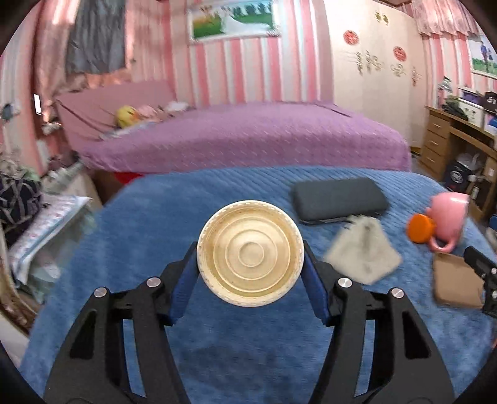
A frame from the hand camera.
### The cream paper bowl located at (250, 253) width? (in centimeters) Just the number.
5.6

### ok so the cream paper bowl located at (250, 253) and the blue blanket located at (161, 224), which one is further away from the camera in this shot
blue blanket

